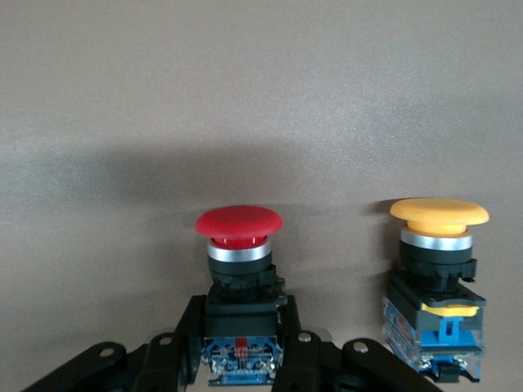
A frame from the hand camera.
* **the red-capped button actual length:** 4 cm
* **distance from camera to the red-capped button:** 13 cm
